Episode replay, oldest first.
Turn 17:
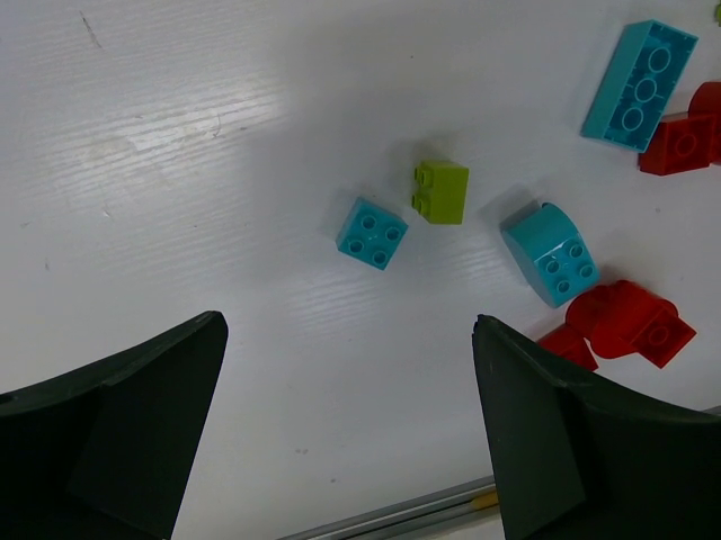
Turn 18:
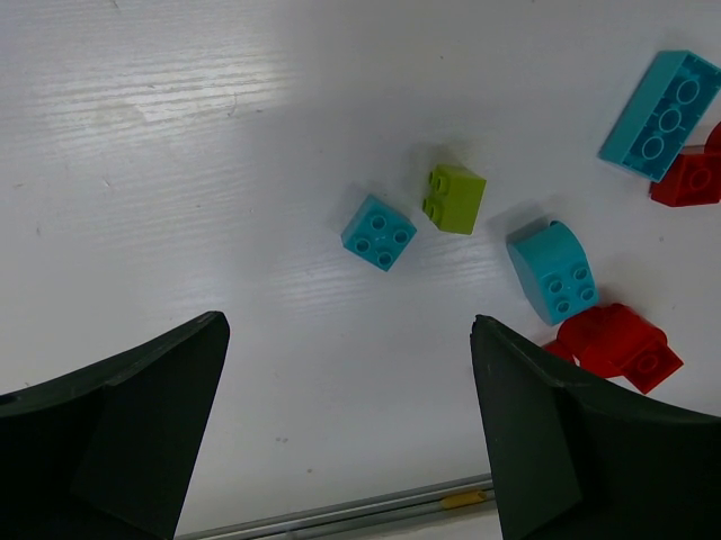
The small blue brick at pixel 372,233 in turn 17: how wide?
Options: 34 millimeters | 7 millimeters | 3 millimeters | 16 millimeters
34 millimeters
